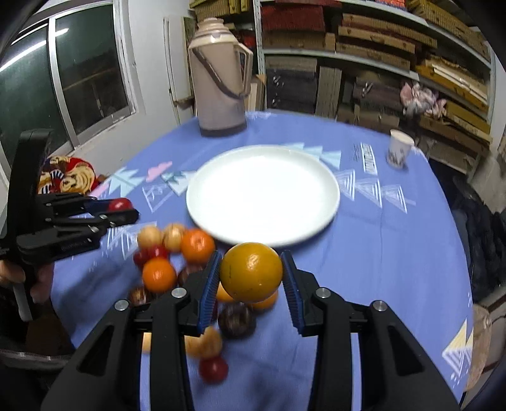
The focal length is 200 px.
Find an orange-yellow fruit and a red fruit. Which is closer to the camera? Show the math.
Orange-yellow fruit: at (252, 267), depth ≈ 10.0 cm
Red fruit: at (155, 251), depth ≈ 24.4 cm
Compare the depths: 10.0 < 24.4
Closer to the camera: orange-yellow fruit
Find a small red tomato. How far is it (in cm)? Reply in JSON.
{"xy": [116, 204], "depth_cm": 19.1}
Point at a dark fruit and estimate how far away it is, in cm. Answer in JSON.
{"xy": [236, 318], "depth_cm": 18.0}
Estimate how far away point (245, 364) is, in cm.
15.8
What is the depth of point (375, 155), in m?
0.449
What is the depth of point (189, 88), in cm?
146.9
